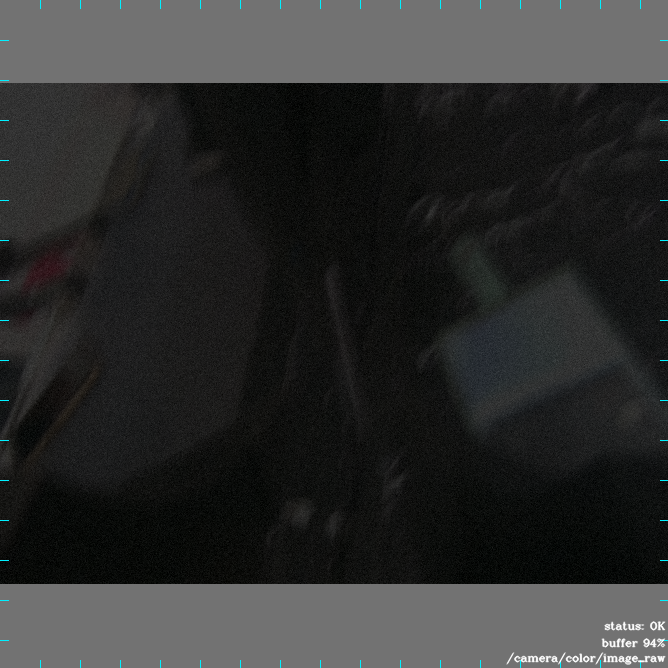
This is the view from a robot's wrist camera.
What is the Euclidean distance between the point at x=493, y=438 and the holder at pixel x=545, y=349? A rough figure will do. approx. 6 centimetres
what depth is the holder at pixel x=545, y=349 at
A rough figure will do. approx. 27 centimetres
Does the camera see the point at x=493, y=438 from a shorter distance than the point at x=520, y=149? yes
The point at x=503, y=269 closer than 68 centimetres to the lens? yes
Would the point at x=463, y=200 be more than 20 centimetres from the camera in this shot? yes
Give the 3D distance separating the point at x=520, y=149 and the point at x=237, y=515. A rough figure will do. approx. 37 centimetres
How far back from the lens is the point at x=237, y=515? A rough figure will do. approx. 9 centimetres
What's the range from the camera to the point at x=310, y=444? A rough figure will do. approx. 36 centimetres
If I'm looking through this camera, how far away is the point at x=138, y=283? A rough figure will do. approx. 62 centimetres
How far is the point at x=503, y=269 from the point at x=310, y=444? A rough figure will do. approx. 20 centimetres
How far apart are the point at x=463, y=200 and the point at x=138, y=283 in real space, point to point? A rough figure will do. approx. 45 centimetres
